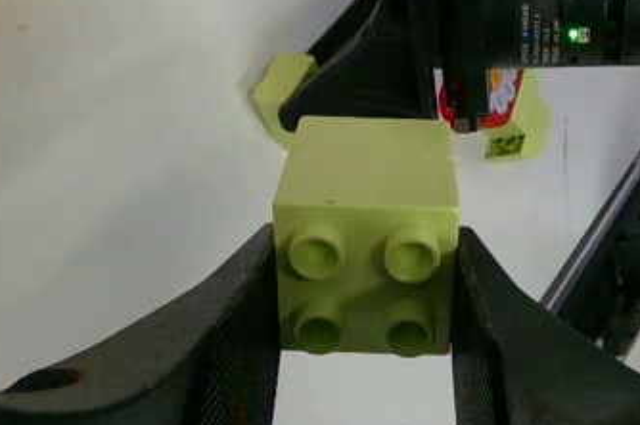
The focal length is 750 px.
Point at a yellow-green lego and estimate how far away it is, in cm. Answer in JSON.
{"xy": [368, 196], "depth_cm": 12.6}
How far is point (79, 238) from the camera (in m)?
0.316
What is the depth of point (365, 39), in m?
0.306
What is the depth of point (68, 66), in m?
0.321
